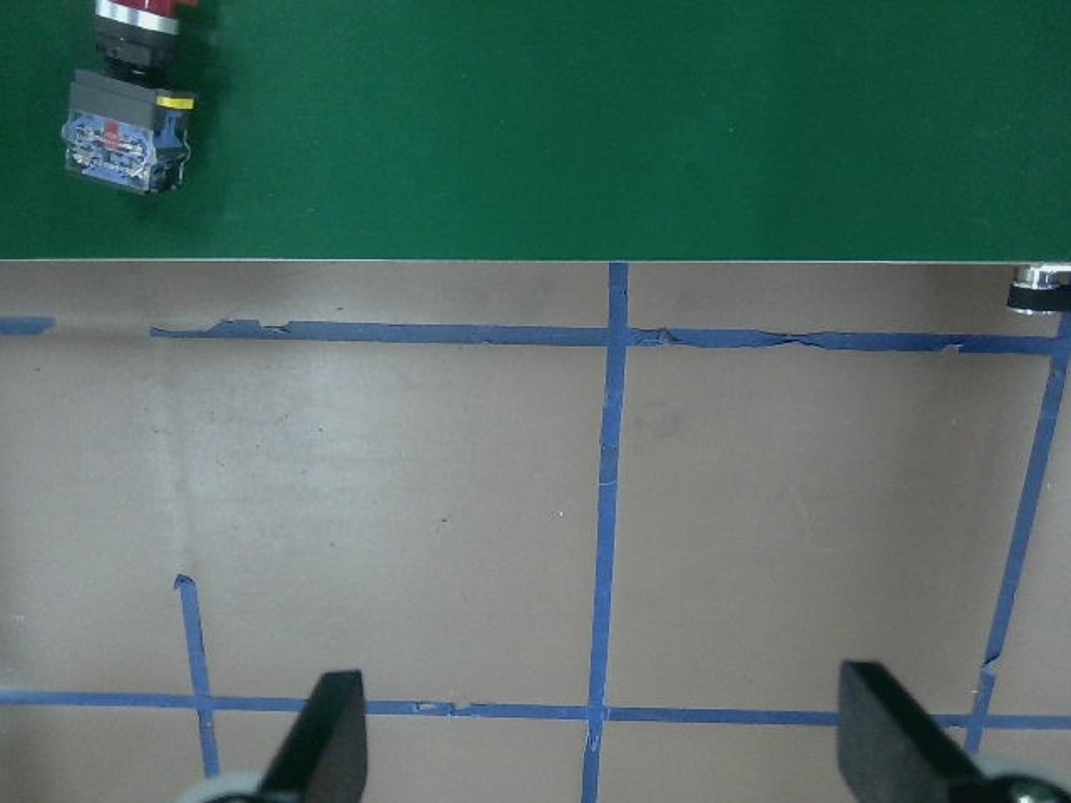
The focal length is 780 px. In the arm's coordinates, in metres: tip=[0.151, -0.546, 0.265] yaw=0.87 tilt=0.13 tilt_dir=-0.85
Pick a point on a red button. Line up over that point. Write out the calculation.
Red button: pixel (131, 134)
Going straight down, the gripper lands at: (570, 392)
Gap right in the picture ≈ -0.170 m
Gap up in the picture ≈ 0.130 m
Picture right, in the arm's axes = (cos(yaw), sin(yaw)) = (cos(0.87), sin(0.87)) = (0.645, 0.764)
Picture up, in the arm's axes = (-sin(yaw), cos(yaw)) = (-0.764, 0.645)
Move = gap right × picture right + gap up × picture up = -0.170 × (0.645, 0.764) + 0.130 × (-0.764, 0.645) = (-0.209, -0.046) m
New position = tip + move = (0.151, -0.546) + (-0.209, -0.046) = (-0.058, -0.592) m
Length of the move = √((-0.209)² + (-0.046)²) = 0.214 m
Lined up before the move (within 0.02 m)? 0.214 ≥ 0.02, so no
